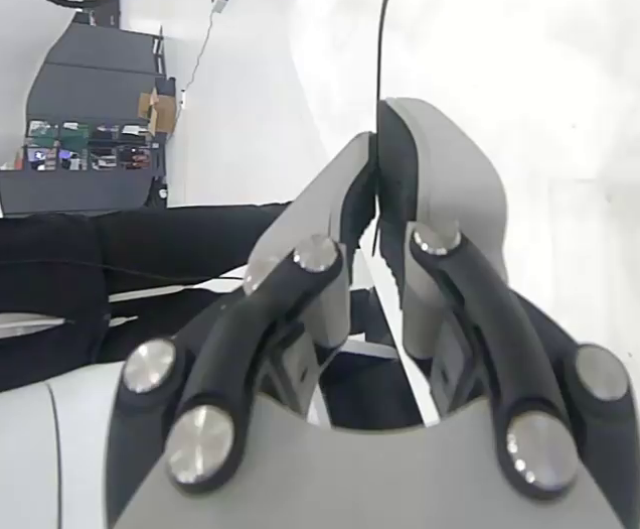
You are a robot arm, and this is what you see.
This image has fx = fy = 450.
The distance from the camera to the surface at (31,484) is 34.3 centimetres.
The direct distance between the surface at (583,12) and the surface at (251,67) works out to 260.1 centimetres.
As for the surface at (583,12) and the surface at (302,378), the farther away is the surface at (583,12).
